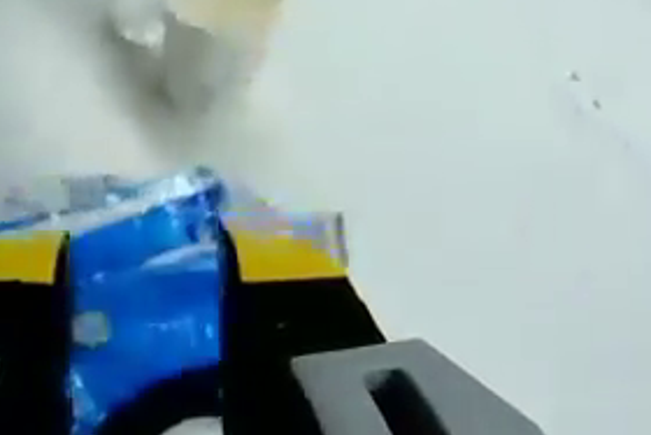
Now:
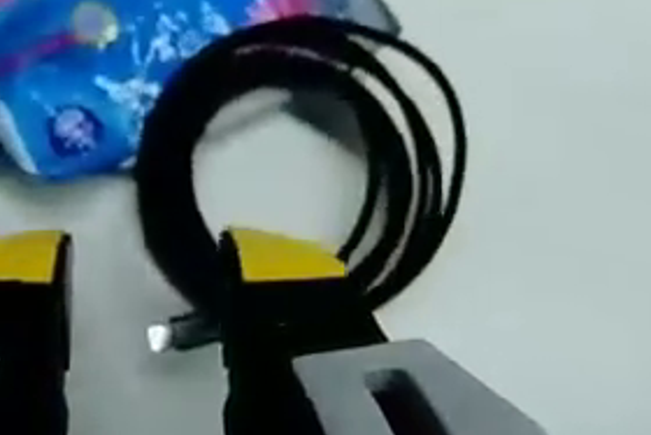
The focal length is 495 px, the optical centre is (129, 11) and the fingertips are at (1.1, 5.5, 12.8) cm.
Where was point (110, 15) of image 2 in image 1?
[108, 328]
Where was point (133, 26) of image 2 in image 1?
[127, 332]
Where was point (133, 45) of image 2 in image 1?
[122, 348]
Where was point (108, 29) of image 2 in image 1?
[102, 336]
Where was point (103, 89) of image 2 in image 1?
[84, 383]
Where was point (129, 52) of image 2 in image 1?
[116, 353]
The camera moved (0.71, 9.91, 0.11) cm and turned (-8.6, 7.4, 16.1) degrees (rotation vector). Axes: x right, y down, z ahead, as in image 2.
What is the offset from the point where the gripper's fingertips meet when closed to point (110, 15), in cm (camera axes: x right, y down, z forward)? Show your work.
Same point in image 1: (108, 328)
Lens distortion: too large to triangulate
Depth ≈ 18.2 cm
Right of the camera = (x - centre x) · depth / focal length = (110 - 129) · 18.2 / 495 = -0.7 cm
Down from the camera = (y - centre y) · depth / focal length = (15 - 11) · 18.2 / 495 = 0.1 cm
From the fingertips = (right, down, depth) - fingertips = (-0.7, 0.1, 18.2) - (1.1, 5.5, 12.8) = (-1.8, -5.4, 5.4) cm
Between the fingers? no
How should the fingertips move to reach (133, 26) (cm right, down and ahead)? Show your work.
Same point in image 1: (127, 332)
Lens distortion: too large to triangulate
Depth ≈ 18.3 cm
Right of the camera = (x - centre x) · depth / focal length = (133 - 129) · 18.3 / 495 = 0.1 cm
Down from the camera = (y - centre y) · depth / focal length = (26 - 11) · 18.3 / 495 = 0.6 cm
From the fingertips = (right, down, depth) - fingertips = (0.1, 0.6, 18.3) - (1.1, 5.5, 12.8) = (-1.0, -4.9, 5.5) cm
Between the fingers? no
